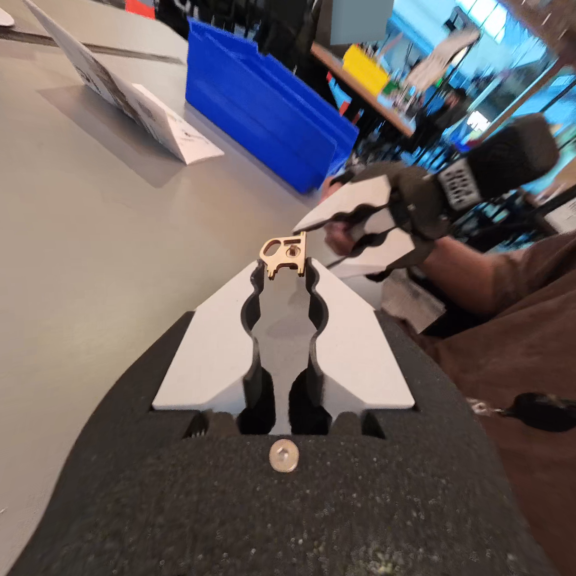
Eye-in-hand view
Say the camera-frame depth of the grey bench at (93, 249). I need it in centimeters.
~19.7 centimeters

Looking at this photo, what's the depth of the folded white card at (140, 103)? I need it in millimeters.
~249 millimeters

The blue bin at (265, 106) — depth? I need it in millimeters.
~375 millimeters

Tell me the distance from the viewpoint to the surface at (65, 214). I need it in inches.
~7.9 inches

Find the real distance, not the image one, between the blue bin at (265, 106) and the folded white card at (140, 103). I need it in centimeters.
~19.5 centimeters

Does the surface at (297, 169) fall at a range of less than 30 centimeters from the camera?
no

